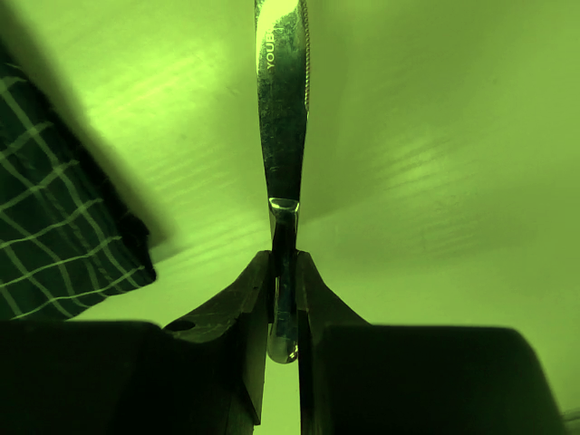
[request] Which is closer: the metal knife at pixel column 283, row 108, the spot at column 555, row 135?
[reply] The metal knife at pixel column 283, row 108
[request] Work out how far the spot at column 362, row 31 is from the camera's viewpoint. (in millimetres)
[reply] Approx. 125 mm
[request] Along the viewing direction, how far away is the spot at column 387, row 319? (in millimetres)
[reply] Approx. 191 mm
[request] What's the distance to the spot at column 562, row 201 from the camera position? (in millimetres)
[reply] Approx. 159 mm
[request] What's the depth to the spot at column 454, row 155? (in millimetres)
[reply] Approx. 148 mm
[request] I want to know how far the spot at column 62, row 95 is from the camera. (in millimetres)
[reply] Approx. 133 mm
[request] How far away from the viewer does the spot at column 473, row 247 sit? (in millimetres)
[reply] Approx. 170 mm
